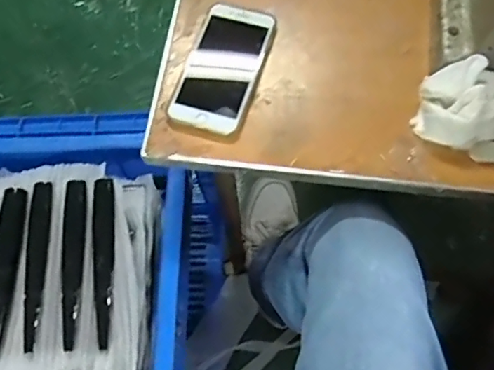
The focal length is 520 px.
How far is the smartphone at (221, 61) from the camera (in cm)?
56.6
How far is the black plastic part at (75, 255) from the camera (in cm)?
54.8
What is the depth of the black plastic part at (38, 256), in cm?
54.9
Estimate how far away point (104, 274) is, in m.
0.55
